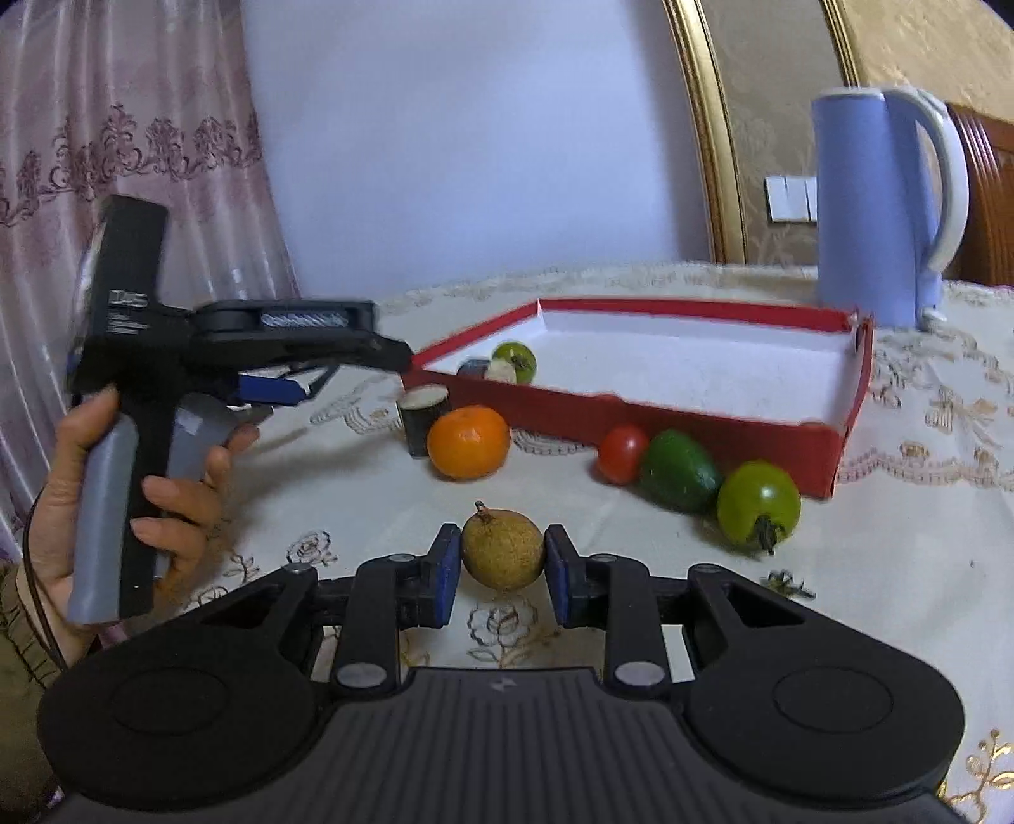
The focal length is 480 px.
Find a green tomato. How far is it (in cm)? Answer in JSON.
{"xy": [758, 499], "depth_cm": 15.1}
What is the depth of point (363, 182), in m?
1.152
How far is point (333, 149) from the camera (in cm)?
113.3
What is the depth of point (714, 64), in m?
0.663
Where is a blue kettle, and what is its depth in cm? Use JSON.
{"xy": [885, 250], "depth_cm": 30.1}
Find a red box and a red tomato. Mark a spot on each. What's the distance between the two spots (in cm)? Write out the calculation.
Red box: at (772, 385), depth: about 27.3 cm
Red tomato: at (621, 450), depth: about 21.7 cm
Offset across the image: about 12.7 cm
Depth offset = 27.3 - 21.7 = 5.6 cm
Total distance = sqrt(offset across the image^2 + depth offset^2) = sqrt(12.7^2 + 5.6^2) = 13.9 cm
